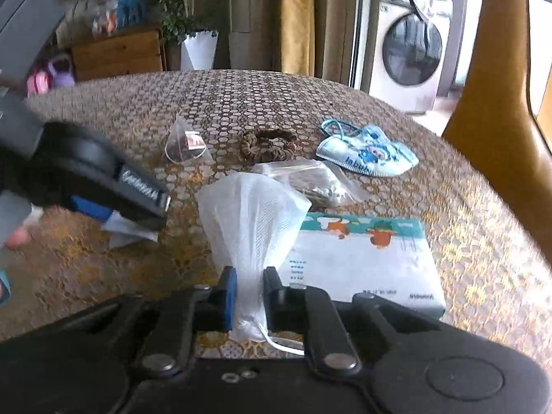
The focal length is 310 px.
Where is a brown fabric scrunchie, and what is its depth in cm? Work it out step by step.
Position in the image: (255, 146)
Endpoints: (239, 145), (294, 145)
Size in the image = 294 − 239 = 55 px
True size ≈ 5.9 cm
Distance = focal length × true size / size in the image = 310 × 5.9 / 55 = 33.3 cm
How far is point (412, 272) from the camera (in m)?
0.18
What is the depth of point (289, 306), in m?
0.10
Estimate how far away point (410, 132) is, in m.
0.39
